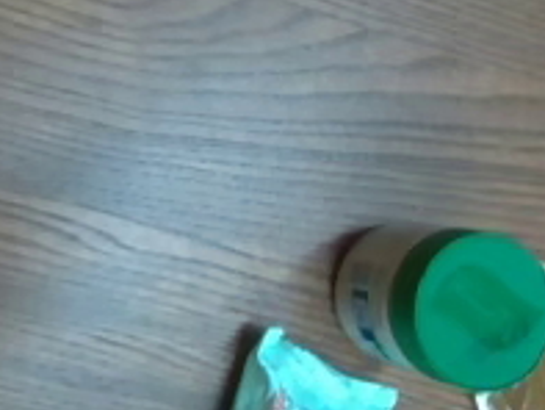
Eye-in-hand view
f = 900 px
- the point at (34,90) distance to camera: 0.41 m
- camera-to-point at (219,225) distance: 0.43 m
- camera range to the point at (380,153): 0.46 m
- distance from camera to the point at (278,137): 0.44 m
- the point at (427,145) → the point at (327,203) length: 0.06 m
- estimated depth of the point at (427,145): 0.47 m
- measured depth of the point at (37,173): 0.41 m
